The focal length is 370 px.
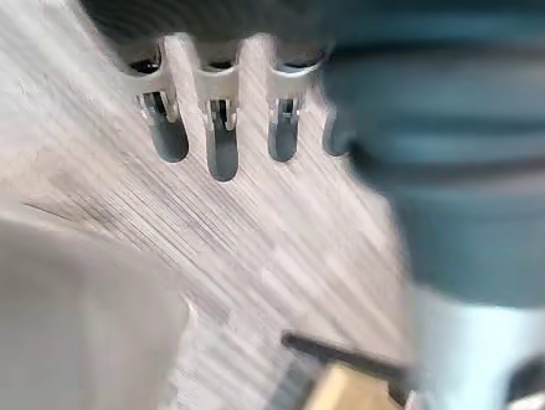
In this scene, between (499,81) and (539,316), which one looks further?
(539,316)

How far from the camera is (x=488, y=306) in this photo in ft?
0.225

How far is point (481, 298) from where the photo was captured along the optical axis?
0.223 feet

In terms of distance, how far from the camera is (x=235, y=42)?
0.084m

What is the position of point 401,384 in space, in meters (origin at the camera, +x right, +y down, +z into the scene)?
(0.139, 0.194, 0.408)

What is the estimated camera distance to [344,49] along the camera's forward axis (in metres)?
0.057

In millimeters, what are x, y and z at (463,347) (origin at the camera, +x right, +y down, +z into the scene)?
(39, 29, 78)

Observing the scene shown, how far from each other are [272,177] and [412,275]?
0.543 m

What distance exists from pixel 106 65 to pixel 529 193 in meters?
0.495

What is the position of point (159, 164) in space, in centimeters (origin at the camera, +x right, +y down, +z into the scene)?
(-15.1, -5.4, 49.5)

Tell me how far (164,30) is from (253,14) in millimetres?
21

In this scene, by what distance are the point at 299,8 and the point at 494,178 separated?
39 millimetres

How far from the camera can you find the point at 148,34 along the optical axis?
80 millimetres

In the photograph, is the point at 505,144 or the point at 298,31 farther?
the point at 298,31

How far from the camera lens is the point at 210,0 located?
67mm

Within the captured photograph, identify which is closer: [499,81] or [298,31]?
[499,81]

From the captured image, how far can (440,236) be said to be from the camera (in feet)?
0.205

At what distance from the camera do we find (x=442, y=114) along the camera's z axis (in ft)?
0.170

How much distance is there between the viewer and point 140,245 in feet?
1.548

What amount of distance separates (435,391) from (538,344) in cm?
2.8

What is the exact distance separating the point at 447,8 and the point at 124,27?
61 millimetres
